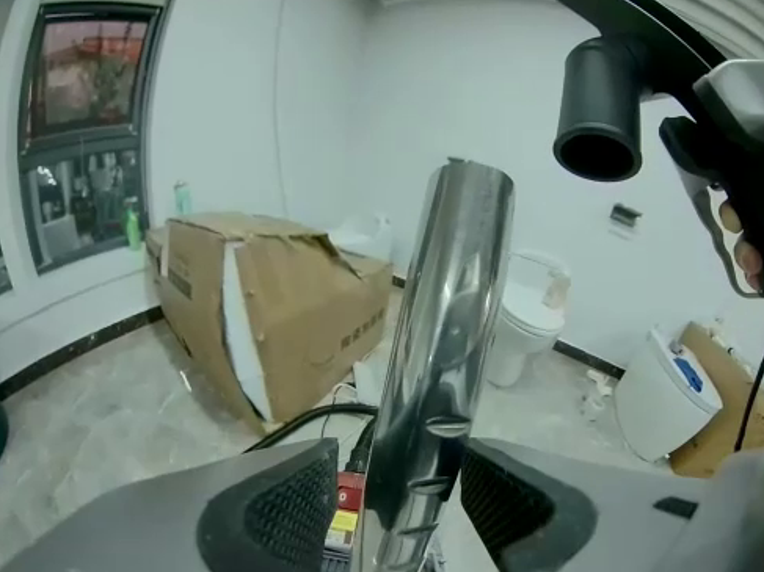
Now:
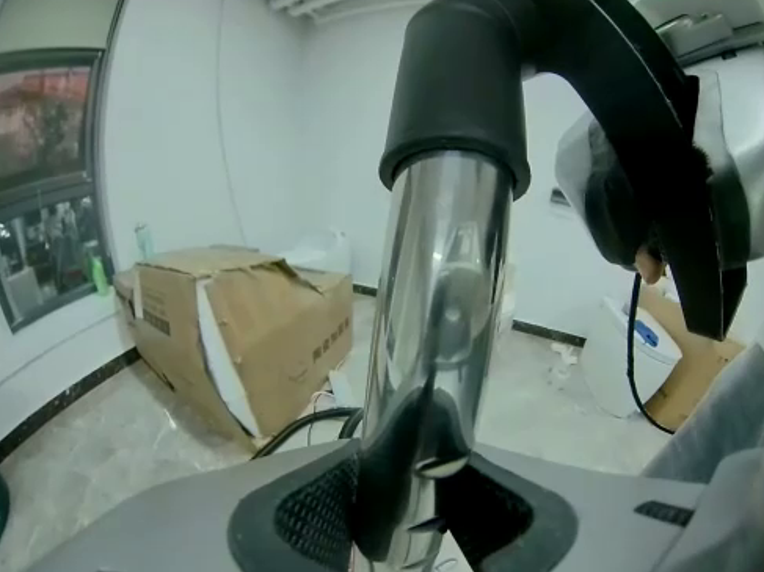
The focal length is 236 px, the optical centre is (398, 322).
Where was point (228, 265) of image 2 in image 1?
[264, 231]
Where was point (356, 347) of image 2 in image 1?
[385, 341]
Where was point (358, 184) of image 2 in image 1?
[410, 172]
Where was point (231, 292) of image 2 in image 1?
[263, 261]
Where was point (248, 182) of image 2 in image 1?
[297, 156]
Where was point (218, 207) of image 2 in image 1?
[264, 177]
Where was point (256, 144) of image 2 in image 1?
[310, 119]
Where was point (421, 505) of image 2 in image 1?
moved
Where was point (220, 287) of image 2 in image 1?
[251, 253]
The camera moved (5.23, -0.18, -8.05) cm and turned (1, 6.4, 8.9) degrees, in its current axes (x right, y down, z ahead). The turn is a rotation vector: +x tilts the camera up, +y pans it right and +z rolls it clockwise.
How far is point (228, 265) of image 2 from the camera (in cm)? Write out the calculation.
In image 1: (264, 231)
Lens distortion: too large to triangulate
Depth by eye ≈ 54.9 cm
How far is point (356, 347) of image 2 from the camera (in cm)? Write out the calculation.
In image 1: (385, 341)
Lens distortion: small
Corrected for the turn = (385, 341) rotated by (-1, -6.4, -8.9) degrees = (362, 349)
Shift in x = 362 - 356 = 6 px, too small to triangulate
Depth by eye ≈ 140.0 cm
